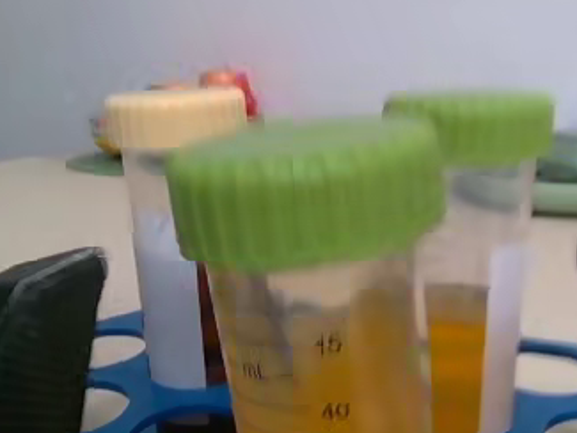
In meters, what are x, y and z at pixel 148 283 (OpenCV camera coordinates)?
(-0.034, 0.017, 0.173)

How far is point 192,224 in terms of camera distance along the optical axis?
82 mm

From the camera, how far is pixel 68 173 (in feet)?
2.388

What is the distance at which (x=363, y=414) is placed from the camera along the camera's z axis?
0.292 feet

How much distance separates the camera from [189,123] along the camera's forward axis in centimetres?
16.0

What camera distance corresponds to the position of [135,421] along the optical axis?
0.162m

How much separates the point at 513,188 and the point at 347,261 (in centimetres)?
6.9

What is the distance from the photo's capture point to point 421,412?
0.094m

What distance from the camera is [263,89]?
2.747 feet

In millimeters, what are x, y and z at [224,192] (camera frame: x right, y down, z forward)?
(-7, -2, 78)

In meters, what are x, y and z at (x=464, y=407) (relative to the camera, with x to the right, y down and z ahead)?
(0.038, 0.041, 0.147)

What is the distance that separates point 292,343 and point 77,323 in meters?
0.027

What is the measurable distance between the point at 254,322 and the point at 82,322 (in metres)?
0.023

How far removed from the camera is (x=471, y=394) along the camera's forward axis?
146mm

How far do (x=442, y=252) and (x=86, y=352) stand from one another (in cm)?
7.7

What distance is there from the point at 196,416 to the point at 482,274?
3.04 inches

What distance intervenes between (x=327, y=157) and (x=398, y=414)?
3.7 centimetres

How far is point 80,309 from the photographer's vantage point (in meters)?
0.090
